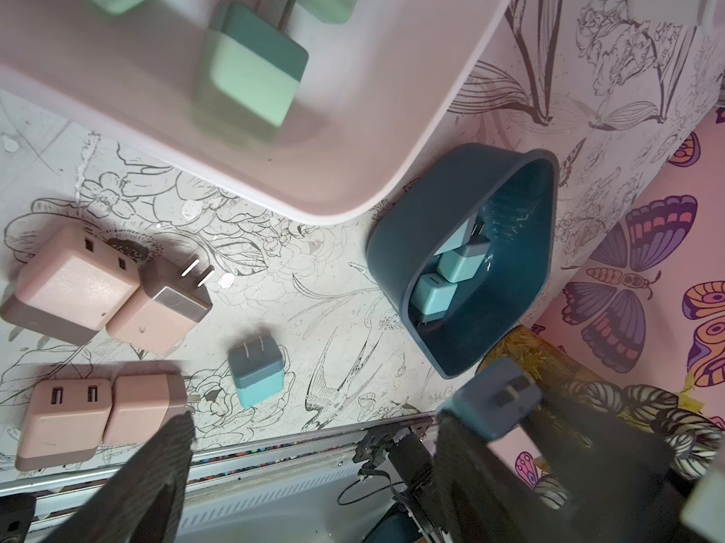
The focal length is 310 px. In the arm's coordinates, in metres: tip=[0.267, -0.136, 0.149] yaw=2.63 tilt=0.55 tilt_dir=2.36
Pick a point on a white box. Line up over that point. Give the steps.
White box: pixel (416, 104)
Going straight down, the gripper lands at: (200, 226)
Gap right in the image: about 0.111 m
Gap up in the image: about 0.064 m
Image right, in the arm's axes = (cos(yaw), sin(yaw)) = (cos(2.63), sin(2.63)) = (-0.872, 0.490)
Image up, in the arm's axes = (-sin(yaw), cos(yaw)) = (-0.490, -0.872)
Move = gap right * image right + gap up * image up = 0.111 * (-0.872, 0.490) + 0.064 * (-0.490, -0.872) = (-0.128, -0.001) m
Goal = tip + move = (0.267, -0.136) + (-0.128, -0.001) = (0.139, -0.137) m
Length of the move = sqrt((-0.128)^2 + (-0.001)^2) = 0.128 m
Already lined up (within 0.02 m)? 0.128 >= 0.02, so no
